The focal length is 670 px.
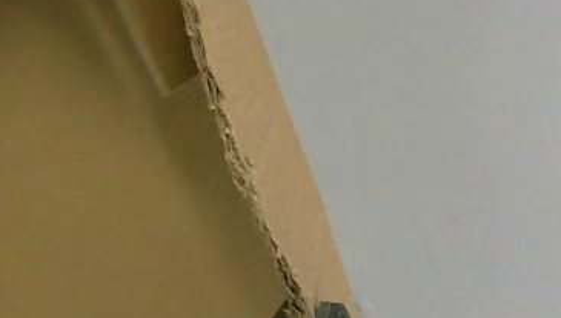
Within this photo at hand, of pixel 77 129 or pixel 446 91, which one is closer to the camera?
pixel 77 129

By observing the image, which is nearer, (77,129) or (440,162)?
(77,129)

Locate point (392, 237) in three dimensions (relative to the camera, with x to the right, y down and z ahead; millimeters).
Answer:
(99, 69, 575)

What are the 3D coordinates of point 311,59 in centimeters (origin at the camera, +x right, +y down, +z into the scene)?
(2.6, -7.9, 55.0)

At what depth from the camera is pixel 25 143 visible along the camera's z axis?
25.3cm

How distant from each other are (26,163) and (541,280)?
1.294 feet

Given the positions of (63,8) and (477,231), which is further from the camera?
(477,231)

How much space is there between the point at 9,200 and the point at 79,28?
3.00 inches

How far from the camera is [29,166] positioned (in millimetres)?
256

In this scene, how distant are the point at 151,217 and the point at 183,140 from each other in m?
0.03

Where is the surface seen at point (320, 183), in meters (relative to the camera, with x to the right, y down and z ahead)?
(0.037, 0.023, 0.601)

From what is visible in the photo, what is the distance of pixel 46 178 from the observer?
255mm

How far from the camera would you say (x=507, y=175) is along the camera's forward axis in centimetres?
48.2

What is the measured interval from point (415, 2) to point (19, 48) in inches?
11.96

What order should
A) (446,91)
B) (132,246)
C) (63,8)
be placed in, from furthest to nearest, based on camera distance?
(446,91) > (132,246) > (63,8)

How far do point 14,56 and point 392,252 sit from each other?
1.338 feet

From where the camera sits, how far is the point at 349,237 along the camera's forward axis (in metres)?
0.61

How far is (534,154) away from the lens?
0.46 metres

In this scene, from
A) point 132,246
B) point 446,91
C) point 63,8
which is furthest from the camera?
point 446,91

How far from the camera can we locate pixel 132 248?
253 millimetres

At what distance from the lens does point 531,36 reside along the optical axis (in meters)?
0.43

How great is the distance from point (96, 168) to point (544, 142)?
325 mm

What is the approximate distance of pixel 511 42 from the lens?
0.44 metres
